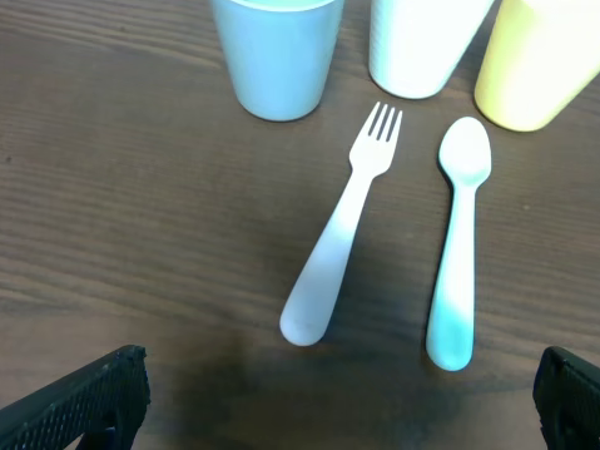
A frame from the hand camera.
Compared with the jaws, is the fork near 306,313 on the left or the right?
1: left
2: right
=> 1
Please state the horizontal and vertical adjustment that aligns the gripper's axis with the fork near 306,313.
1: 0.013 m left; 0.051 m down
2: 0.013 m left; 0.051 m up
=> 1
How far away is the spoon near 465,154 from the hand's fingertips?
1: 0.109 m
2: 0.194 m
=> 2
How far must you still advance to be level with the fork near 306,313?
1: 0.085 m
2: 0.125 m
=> 1
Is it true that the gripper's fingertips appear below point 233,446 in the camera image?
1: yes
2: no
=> 2
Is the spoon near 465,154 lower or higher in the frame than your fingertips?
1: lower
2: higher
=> 2
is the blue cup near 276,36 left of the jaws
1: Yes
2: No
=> 1
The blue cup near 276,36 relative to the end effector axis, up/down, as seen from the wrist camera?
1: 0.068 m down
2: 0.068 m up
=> 2
